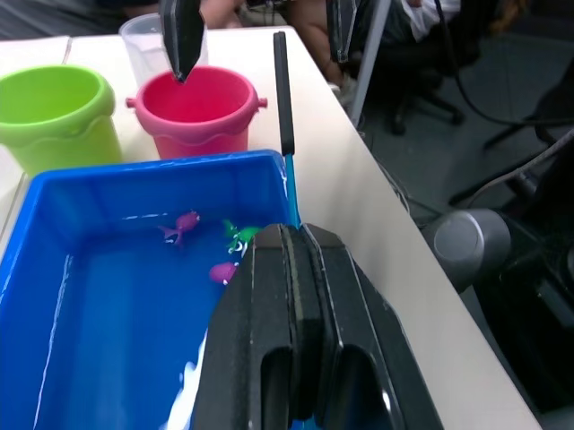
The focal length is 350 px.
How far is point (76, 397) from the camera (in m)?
0.223
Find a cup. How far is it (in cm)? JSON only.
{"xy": [68, 139], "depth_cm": 30.4}
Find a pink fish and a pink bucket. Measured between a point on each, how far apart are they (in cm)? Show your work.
Pink fish: pixel (186, 223), depth ≈ 30.1 cm
Pink bucket: pixel (204, 127), depth ≈ 30.6 cm
Difference in the image plane ≈ 8.4 cm
Depth difference = 30.6 - 30.1 = 0.5 cm
Straight-line distance = sqrt(difference in the image plane^2 + depth difference^2) = sqrt(8.4^2 + 0.5^2) = 8.4 cm
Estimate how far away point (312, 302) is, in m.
0.061
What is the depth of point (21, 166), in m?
0.328
